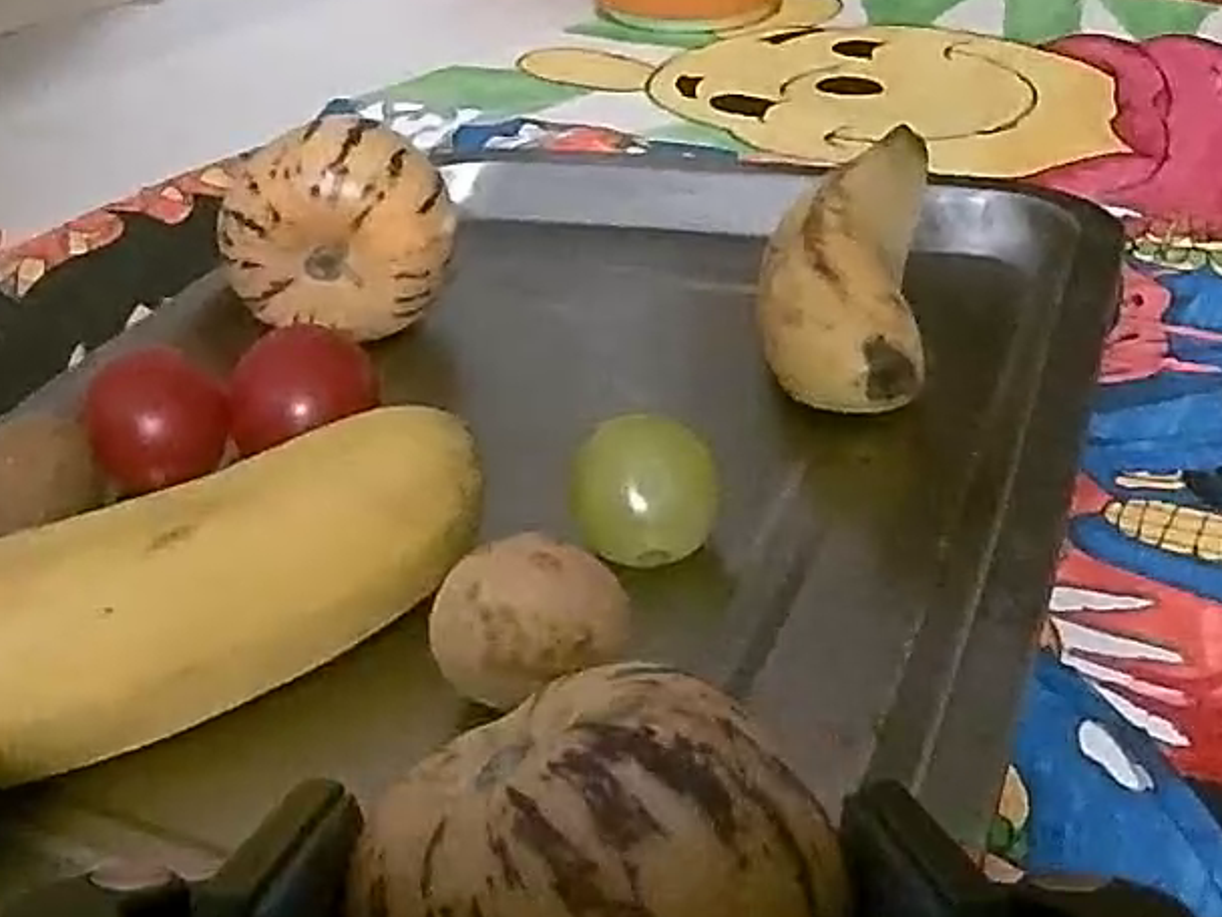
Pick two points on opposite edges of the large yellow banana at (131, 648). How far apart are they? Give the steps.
Actual size ≈ 3.5 cm
Edge pixels: (88, 516), (161, 739)
Size in pixels = sqrt((161 - 88)^2 + (739 - 516)^2) = 235 px
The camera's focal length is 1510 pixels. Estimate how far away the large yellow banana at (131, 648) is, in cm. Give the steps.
Distance from the camera = focal length * actual size / size in pixels = 1510 * 3.5 / 235 = 22.5 cm
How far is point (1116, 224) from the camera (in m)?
0.34
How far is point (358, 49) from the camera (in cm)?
57.9
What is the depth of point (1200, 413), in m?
0.30
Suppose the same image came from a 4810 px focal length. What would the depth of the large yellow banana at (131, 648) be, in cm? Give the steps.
Distance from the camera = focal length * actual size / size in pixels = 4810 * 3.5 / 235 = 71.6 cm
